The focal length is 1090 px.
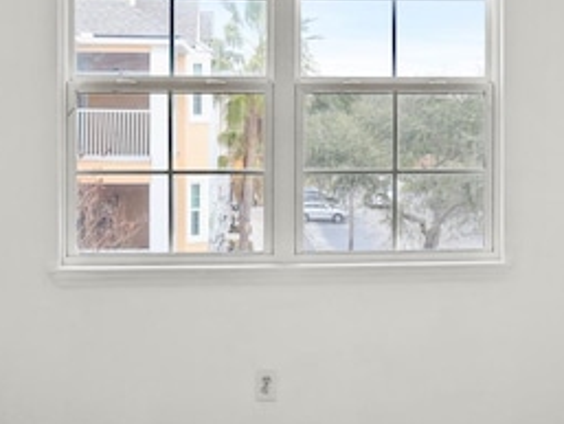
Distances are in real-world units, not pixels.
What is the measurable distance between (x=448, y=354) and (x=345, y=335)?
0.40 m

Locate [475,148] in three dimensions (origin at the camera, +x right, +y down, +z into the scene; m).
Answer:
(0.75, -0.25, 4.18)

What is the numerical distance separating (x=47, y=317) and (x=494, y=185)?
174 cm

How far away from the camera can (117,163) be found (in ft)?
13.6

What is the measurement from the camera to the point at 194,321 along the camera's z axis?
4.07 metres

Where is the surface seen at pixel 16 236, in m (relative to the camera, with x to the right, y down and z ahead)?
(-0.96, 0.09, 4.03)

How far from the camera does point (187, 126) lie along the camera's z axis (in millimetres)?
4142

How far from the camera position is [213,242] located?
414 centimetres

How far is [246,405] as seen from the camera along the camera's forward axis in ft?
13.3

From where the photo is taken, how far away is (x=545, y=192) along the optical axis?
13.4 ft

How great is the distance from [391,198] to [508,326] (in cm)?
66

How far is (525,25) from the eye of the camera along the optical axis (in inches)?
161

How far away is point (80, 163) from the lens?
162 inches

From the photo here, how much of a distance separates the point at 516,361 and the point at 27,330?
1831 mm

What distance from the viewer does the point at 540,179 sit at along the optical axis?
4083 millimetres

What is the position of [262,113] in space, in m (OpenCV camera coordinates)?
(-0.07, -0.37, 4.15)

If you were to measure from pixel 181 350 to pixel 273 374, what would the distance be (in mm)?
354

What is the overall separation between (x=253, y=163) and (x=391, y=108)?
568 mm
